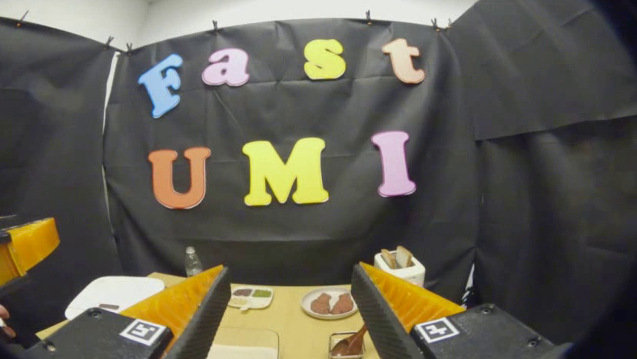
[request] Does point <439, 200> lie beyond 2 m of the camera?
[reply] No
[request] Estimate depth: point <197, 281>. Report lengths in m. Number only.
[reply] 0.116
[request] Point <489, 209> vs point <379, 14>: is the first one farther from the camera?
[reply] No
